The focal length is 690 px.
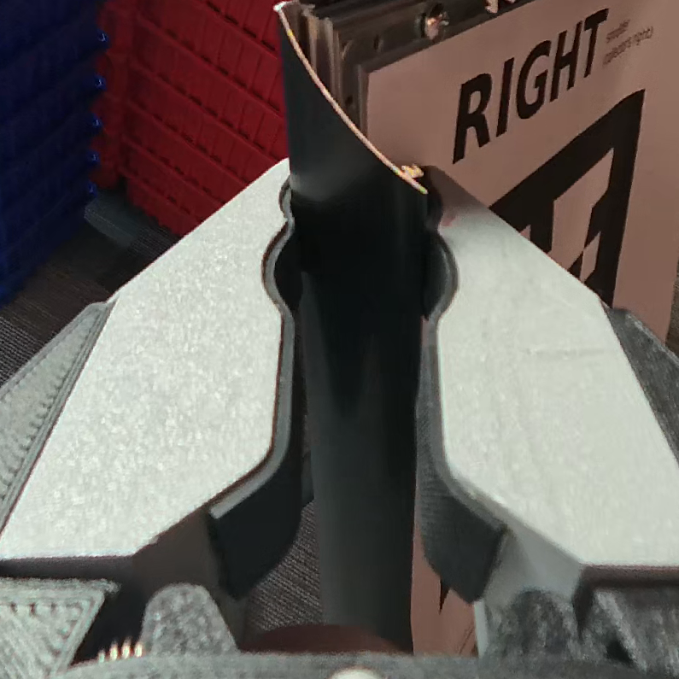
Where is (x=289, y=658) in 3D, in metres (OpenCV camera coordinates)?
(-0.004, 0.024, 0.058)

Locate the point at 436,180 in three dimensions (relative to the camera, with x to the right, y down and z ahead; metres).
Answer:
(0.017, -0.029, 0.118)

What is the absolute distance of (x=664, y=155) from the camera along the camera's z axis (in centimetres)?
27.3

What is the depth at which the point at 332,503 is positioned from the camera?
0.163 meters

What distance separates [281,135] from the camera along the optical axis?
3.395 feet

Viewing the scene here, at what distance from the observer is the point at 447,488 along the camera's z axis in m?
0.074

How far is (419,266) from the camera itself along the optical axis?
0.369ft

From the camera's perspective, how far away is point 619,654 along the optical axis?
0.063 meters

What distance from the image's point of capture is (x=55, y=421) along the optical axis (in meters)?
0.081

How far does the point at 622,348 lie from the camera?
0.287 feet

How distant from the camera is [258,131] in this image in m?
1.051
